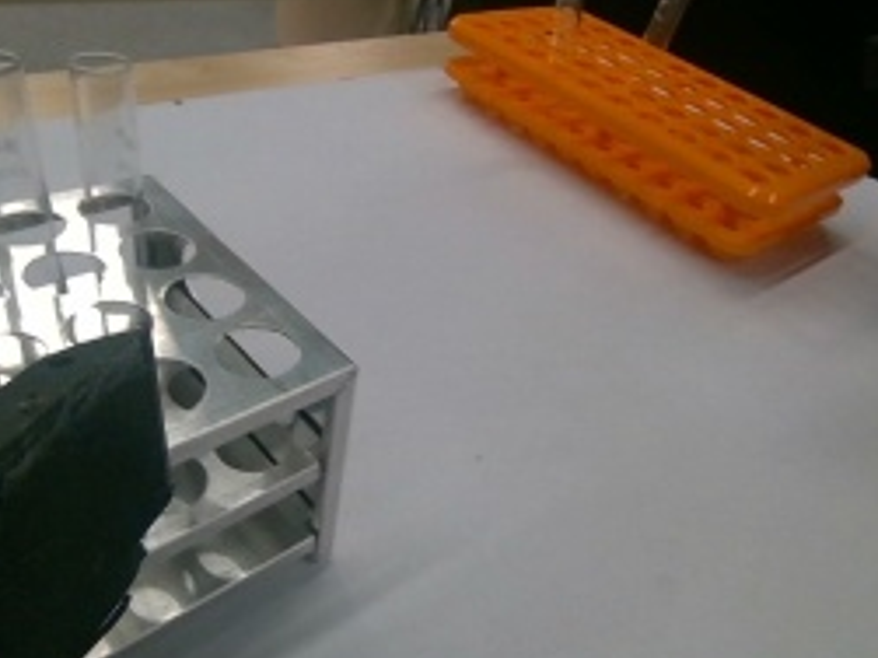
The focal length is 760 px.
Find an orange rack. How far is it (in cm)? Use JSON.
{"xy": [729, 169], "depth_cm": 38.1}
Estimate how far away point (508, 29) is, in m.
0.485
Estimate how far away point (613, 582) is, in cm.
23.2
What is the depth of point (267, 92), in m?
0.454
